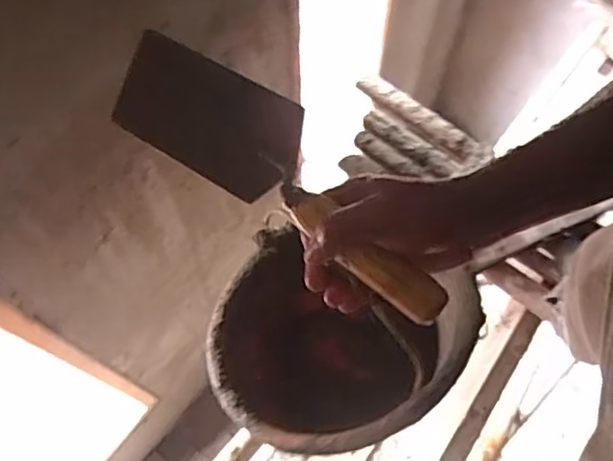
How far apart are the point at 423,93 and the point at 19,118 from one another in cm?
184.3

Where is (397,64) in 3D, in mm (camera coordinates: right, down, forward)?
(330, -603, 2242)

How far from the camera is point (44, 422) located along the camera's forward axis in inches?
74.68

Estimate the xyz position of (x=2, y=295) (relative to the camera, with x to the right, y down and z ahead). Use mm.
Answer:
(-533, 113, 1080)

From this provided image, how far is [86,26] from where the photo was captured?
0.839 metres

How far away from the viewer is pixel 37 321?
120.2 cm

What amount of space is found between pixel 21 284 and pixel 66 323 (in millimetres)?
233

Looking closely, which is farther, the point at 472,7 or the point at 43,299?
the point at 472,7

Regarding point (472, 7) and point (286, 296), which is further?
point (472, 7)

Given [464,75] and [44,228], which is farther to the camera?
[464,75]

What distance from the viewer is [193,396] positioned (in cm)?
231.2

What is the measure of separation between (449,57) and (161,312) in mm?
1443

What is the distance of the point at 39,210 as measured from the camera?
100.1cm

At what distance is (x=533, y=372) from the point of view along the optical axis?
1721 mm

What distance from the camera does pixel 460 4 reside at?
85.07 inches

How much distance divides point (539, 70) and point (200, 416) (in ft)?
6.110

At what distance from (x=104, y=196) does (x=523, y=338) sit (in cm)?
84.8

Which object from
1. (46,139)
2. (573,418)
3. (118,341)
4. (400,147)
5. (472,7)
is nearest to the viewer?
(46,139)

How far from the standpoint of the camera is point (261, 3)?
4.003 ft

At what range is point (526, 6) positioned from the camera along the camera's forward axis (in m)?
2.163

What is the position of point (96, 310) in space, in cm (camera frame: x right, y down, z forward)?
(-47.9, 18.3, 140.4)

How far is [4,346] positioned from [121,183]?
899mm

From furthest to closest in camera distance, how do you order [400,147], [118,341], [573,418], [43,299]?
[573,418] → [118,341] → [400,147] → [43,299]
